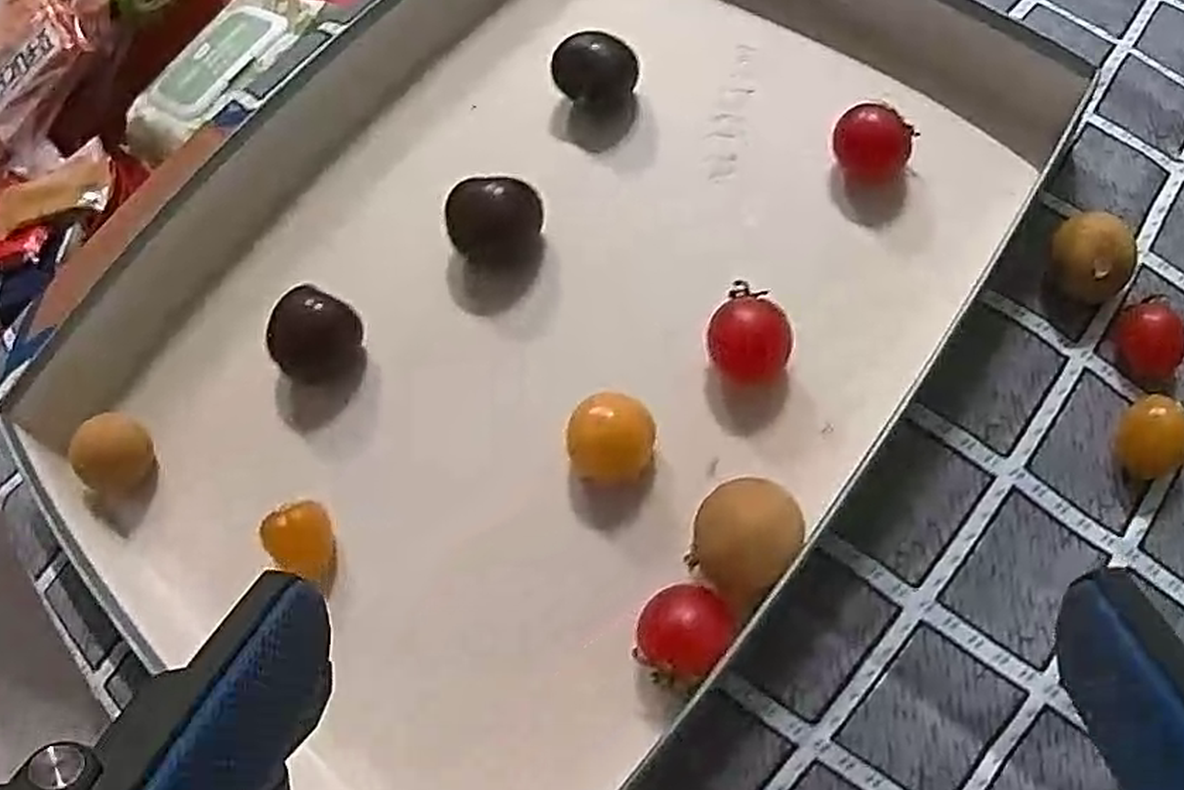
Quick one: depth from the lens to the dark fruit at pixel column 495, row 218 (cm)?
It's roughly 23.3 centimetres from the lens.
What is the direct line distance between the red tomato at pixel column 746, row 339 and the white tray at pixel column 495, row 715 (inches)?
Best guess: 4.4 inches.
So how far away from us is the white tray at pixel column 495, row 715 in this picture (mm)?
It's roughly 194 millimetres from the lens.
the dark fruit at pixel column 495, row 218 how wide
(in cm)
My estimate is 2.7 centimetres.
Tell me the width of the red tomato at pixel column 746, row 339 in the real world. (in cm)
2.2 centimetres, roughly.
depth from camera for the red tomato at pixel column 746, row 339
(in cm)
Approximately 21.6 centimetres.
